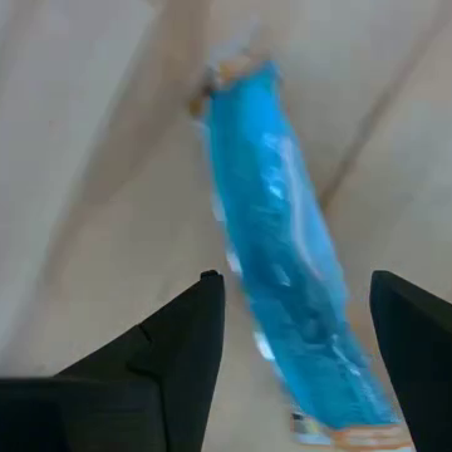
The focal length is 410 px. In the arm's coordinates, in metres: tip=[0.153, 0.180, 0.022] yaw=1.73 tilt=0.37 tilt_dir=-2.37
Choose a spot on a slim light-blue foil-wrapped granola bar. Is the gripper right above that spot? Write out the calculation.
Slim light-blue foil-wrapped granola bar: pixel (289, 283)
Where the gripper would land: (312, 282)
Offset right in the picture: about -0.006 m
Offset up in the picture: about -0.001 m
Picture right, in the arm's axes = (cos(yaw), sin(yaw)) = (cos(1.73), sin(1.73)) = (-0.159, 0.987)
Picture up, in the arm's axes = (-sin(yaw), cos(yaw)) = (-0.987, -0.159)
Move = offset right * picture right + offset up * picture up = -0.006 * (-0.159, 0.987) + (-0.001) * (-0.987, -0.159) = (0.002, -0.006) m
Target = tip + move = (0.153, 0.180) + (0.002, -0.006) = (0.155, 0.174) m
Distance to move = sqrt(0.002^2 + (-0.006)^2) = 0.006 m
Lined up (within 0.02 m)? 0.006 < 0.02, so yes
